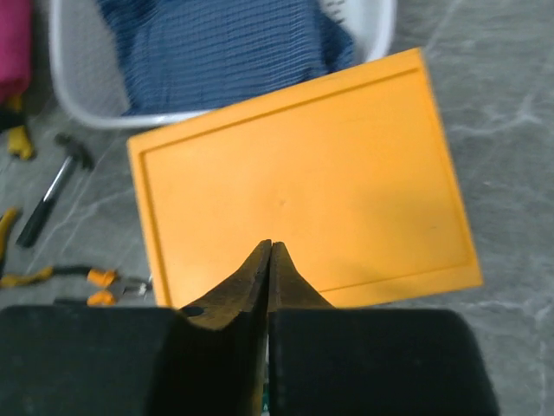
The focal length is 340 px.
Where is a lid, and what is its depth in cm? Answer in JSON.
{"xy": [331, 165], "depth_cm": 24.0}
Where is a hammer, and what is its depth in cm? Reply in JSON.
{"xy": [78, 155], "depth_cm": 44.8}
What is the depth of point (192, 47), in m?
0.37
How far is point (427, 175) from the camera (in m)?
0.22
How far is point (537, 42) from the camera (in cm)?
34.4
